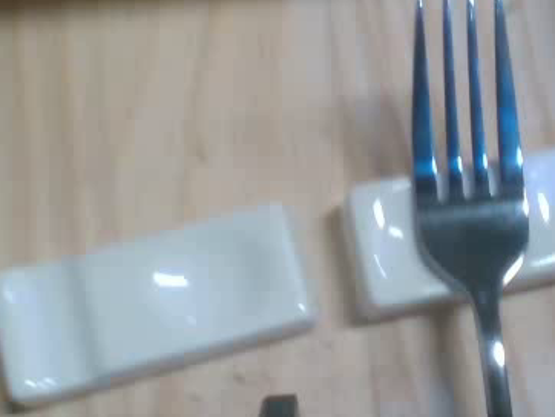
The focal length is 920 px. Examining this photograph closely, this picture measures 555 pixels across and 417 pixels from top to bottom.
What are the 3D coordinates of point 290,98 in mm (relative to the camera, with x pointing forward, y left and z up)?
(252, -4, 30)

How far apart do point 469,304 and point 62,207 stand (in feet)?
0.356

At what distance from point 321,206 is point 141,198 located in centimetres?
4.7

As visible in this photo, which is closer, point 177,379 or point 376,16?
point 177,379

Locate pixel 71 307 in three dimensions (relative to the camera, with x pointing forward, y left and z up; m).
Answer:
(0.222, 0.049, -0.024)

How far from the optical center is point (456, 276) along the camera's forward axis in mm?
219

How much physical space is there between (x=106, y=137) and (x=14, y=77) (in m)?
0.030

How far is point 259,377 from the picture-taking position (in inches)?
9.14

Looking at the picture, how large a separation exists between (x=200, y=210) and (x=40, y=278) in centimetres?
4.4

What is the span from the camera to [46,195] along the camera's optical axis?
0.809 feet

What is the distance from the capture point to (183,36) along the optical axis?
0.257m

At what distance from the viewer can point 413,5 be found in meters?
0.258

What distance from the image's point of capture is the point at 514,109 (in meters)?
0.224

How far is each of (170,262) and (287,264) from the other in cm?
2.8

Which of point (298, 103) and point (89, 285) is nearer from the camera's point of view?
point (89, 285)

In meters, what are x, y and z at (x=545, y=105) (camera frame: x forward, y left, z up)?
(0.248, -0.072, 0.028)

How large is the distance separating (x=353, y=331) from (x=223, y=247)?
0.132ft

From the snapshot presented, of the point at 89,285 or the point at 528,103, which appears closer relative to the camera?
the point at 89,285

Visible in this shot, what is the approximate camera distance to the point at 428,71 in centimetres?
24.9

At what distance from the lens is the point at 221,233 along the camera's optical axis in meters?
0.226

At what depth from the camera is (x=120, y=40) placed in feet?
0.844
